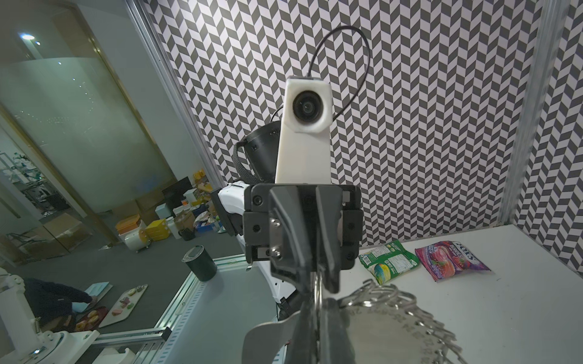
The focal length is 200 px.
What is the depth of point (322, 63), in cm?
52.6
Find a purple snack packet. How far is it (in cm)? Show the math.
Position in the image: (451, 259)
Edges: (448, 240), (455, 275)
Apparent size = √((455 − 448)² + (275 − 240)²) = 36 px
Actual size ≈ 11.9 cm
Distance = focal length × actual size / apparent size = 200 × 11.9 / 36 = 66.1 cm
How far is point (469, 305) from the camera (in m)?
0.530
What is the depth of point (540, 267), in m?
0.569
